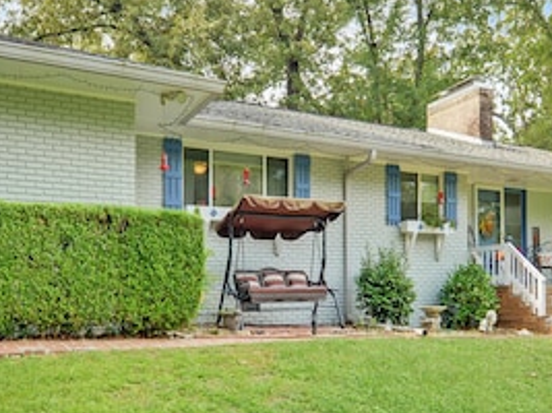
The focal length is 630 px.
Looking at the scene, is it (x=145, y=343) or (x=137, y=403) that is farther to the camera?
(x=145, y=343)

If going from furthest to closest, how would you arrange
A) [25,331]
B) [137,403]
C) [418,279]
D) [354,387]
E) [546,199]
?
[546,199], [418,279], [25,331], [354,387], [137,403]

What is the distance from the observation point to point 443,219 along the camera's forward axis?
40.2 feet

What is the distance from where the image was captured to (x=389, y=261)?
11.2 meters

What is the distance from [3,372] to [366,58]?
17.5 meters

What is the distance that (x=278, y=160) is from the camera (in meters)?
10.7

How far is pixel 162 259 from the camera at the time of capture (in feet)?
24.1

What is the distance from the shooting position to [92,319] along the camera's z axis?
22.7ft

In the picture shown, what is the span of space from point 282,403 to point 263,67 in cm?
1492

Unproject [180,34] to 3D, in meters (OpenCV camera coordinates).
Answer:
(-2.62, -4.70, 16.87)

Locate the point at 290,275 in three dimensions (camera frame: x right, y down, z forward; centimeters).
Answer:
(19, 107, 1000)

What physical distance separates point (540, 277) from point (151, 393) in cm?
915

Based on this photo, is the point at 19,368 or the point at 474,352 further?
the point at 474,352

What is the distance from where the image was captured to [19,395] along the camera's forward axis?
4.57 meters

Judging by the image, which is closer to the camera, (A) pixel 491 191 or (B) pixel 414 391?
(B) pixel 414 391

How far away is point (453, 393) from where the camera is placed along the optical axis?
5.92 metres

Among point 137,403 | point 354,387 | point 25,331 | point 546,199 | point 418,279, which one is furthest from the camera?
point 546,199

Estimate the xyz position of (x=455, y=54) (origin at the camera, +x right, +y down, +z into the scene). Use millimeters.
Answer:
(6092, -5243, 22117)

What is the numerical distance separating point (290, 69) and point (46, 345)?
14.7 metres

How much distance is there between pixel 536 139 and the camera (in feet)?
81.7

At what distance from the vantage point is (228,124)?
9.38m

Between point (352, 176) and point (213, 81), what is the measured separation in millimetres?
4342

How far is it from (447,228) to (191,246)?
6.29 m
